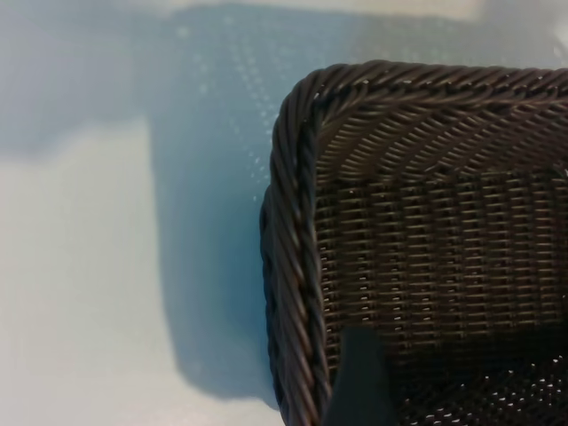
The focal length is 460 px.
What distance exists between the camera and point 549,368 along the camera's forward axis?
203 millimetres

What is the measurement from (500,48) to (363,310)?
0.429 feet

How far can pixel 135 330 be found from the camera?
162 mm

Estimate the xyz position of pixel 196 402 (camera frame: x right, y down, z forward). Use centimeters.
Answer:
(-3.4, 7.4, 16.9)

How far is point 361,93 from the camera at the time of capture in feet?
0.406

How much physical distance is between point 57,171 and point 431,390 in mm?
164

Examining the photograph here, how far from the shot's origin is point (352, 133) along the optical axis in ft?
0.477

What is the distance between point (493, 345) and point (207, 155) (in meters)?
0.143

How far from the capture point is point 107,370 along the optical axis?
16.0 cm

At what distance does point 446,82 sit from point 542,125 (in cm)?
5.8

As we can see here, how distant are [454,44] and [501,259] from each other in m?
0.094

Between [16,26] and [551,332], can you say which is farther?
[551,332]

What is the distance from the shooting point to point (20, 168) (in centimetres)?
15.0

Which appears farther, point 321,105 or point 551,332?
point 551,332

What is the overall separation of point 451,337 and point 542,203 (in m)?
0.072

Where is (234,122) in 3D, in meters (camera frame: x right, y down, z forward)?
(-0.020, -0.029, 0.171)

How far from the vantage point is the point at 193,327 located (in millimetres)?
168

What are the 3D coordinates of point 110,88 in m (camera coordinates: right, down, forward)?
(-0.061, -0.038, 0.158)

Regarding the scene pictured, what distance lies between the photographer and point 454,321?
192 mm

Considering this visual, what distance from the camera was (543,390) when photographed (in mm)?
197
